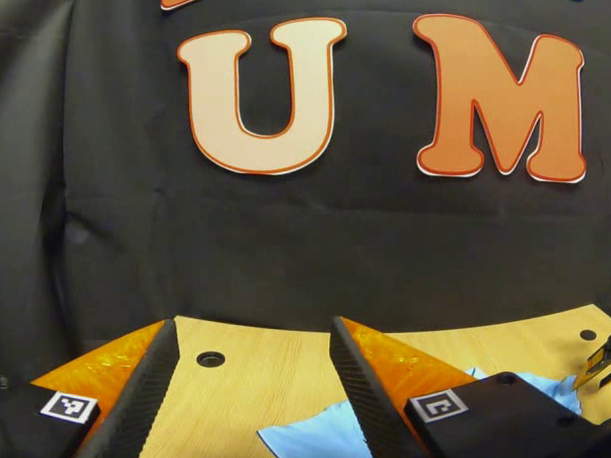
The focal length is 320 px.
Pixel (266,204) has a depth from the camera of 22.2 inches.
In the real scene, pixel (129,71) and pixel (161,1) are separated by 8.1 inches, point to point.
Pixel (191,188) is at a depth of 22.7 inches.
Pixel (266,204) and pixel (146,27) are 20.4 inches apart.
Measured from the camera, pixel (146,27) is 18.9 inches away.
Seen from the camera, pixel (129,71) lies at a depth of 19.8 inches.
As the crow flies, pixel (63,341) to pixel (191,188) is 19.0 inches.
